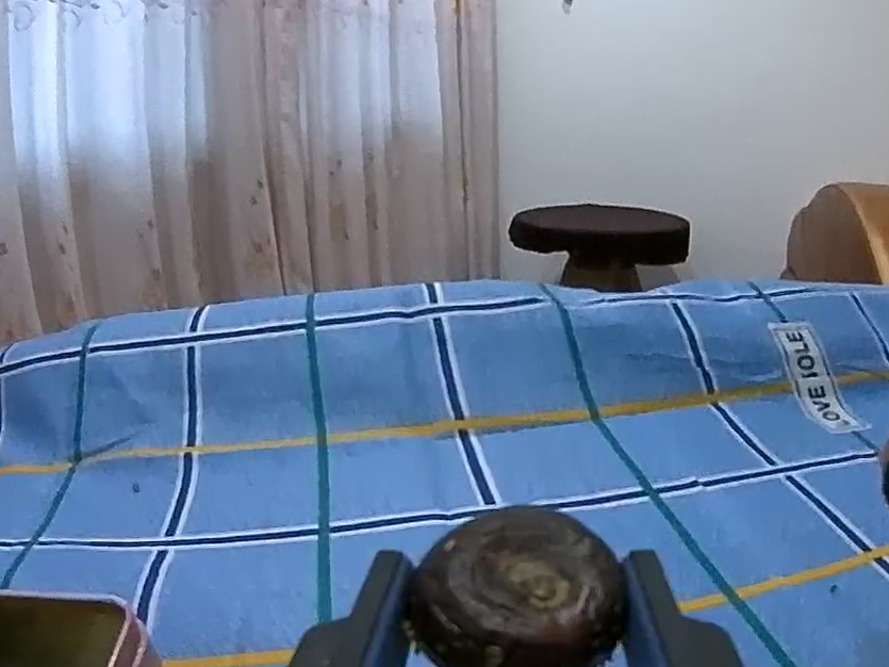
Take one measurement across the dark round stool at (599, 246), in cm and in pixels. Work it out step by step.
Actual size ~ 57.9 cm
Edge pixels: (510, 240), (687, 253)
Size in the image = sqrt((687 - 510)**2 + (253 - 240)**2) = 177 px
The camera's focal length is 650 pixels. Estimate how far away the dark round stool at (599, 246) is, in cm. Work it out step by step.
Distance from the camera = focal length * actual size / size in the image = 650 * 57.9 / 177 = 212.6 cm
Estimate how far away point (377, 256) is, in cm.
185.5
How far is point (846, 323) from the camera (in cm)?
42.3
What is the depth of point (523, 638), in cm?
9.8
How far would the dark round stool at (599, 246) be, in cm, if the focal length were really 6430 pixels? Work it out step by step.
Distance from the camera = focal length * actual size / size in the image = 6430 * 57.9 / 177 = 2103.4 cm
